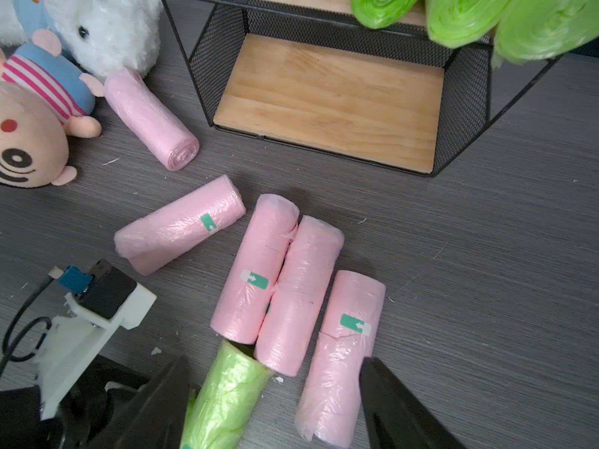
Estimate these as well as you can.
**Along the tool's pointing axis, how far past the tip is the pink roll at [243, 301]? In centimetres, please. Roughly is fine.**
12

**What is the separation between the fingertips and the lime green plastic trash-bag roll at [236, 381]? In centimetres, please. Roughly is fine.**
15

**To center the gripper on the pink roll at [243, 301], go left or right?**
left

